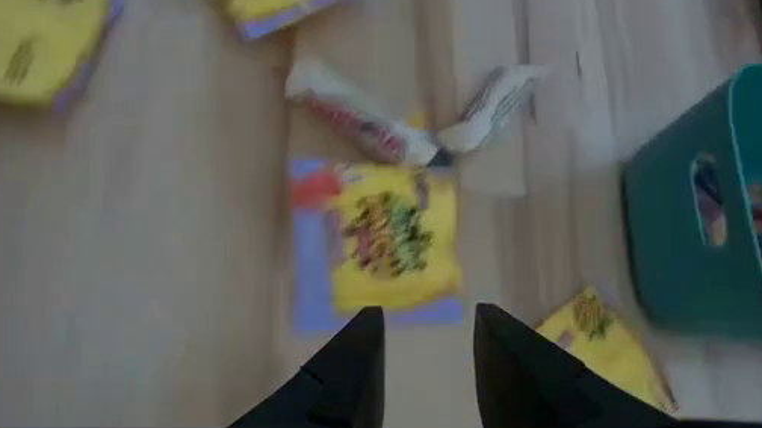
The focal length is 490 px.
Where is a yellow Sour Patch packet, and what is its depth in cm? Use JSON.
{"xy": [393, 203], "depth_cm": 23.0}
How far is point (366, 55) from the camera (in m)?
0.267
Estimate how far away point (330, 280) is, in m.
0.217
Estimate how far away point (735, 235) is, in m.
0.218
